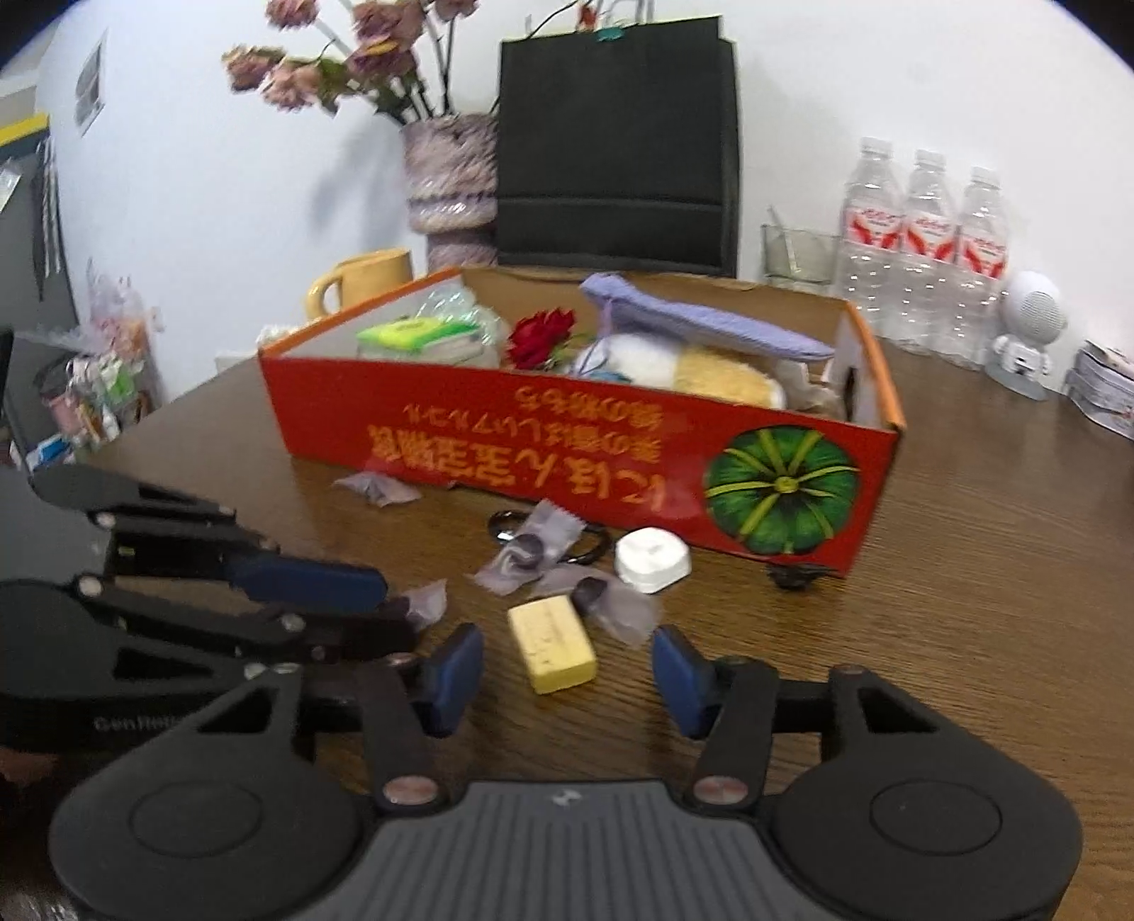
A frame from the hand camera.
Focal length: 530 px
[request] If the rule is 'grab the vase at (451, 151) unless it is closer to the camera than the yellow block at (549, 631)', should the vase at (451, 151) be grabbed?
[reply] Yes.
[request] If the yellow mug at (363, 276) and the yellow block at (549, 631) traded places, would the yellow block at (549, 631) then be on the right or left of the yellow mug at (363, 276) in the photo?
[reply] Left.
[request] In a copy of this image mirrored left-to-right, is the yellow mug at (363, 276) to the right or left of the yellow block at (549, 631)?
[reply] Right.
